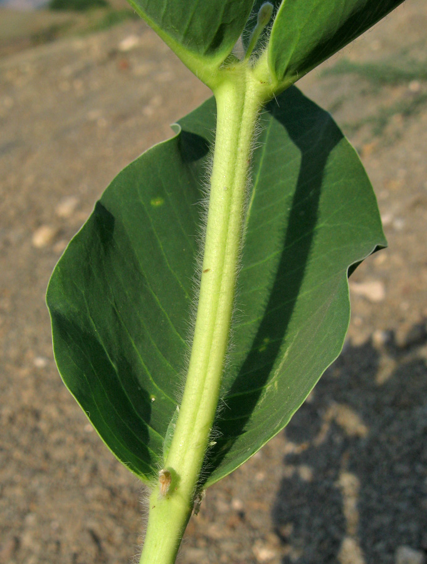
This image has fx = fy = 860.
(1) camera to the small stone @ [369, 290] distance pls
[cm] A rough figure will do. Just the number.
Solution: 84
